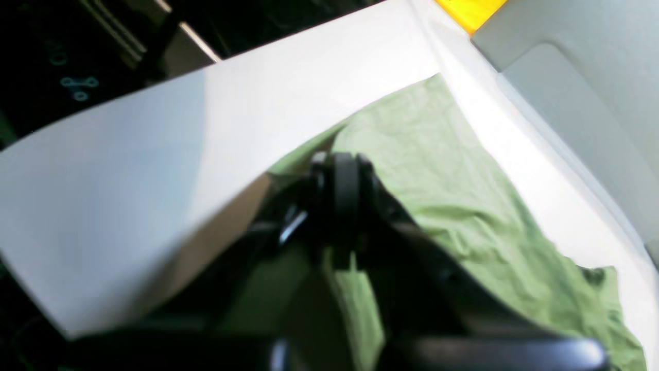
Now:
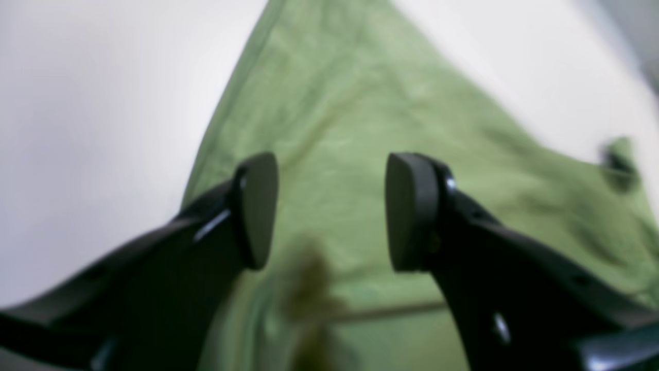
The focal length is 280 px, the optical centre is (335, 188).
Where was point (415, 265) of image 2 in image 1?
on the gripper
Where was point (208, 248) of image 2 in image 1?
on the gripper
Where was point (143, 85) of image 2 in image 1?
hidden
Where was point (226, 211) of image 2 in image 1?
on the gripper
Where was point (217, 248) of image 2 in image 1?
on the gripper
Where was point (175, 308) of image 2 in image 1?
on the gripper
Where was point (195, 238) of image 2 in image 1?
on the gripper
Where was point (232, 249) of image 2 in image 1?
on the gripper
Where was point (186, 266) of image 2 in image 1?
on the gripper
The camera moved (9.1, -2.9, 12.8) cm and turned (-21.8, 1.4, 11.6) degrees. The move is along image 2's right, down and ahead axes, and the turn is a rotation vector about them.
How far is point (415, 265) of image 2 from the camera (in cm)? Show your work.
Match in image 1: it moves with the camera, so can't triangulate
Depth by eye ≈ 9.3 cm
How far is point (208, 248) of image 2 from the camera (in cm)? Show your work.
Match in image 1: it moves with the camera, so can't triangulate
Depth by eye ≈ 7.5 cm
